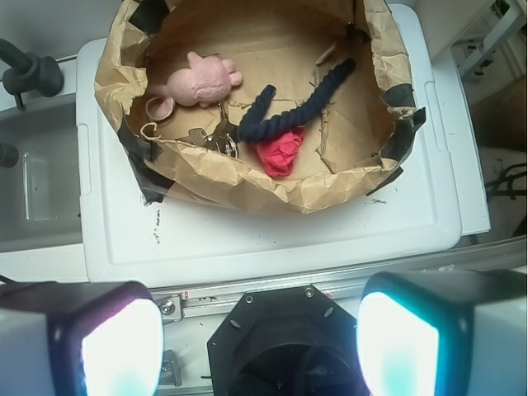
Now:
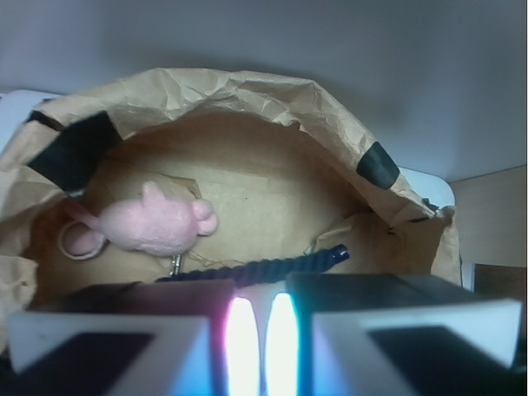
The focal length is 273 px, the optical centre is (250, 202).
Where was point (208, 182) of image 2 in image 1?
[228, 55]
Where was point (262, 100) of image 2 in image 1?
out of view
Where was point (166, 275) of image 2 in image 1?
[218, 120]
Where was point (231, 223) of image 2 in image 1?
[252, 76]
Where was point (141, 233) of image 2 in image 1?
[194, 82]
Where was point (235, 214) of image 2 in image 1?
[252, 70]
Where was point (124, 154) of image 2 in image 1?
[170, 53]
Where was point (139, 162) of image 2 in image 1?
[180, 55]
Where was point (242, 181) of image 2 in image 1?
[251, 48]
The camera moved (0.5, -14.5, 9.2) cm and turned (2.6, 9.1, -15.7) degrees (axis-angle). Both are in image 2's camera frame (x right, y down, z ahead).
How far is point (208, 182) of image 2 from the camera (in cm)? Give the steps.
Match in image 1: (228, 55)
Lens distortion: small
Without the rotation = (228, 55) rotated by (-2.6, -9.1, 15.7) degrees = (224, 62)
Shift in y = 62 - 182 = -120 px
Pixels from centre = 62 - 202 = -140 px
Depth = (focal length * move down - pixels from centre * move ahead) / shift = (273 * (-14.5) - (-140) * 9.2) / (-120) = (-3958.5 - (-1288)) / (-120) = -2670.5 / (-120) = 22.3 cm
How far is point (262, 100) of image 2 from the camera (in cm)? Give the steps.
Match in image 1: out of view, so can't triangulate
Depth by eye: about 14.1 cm
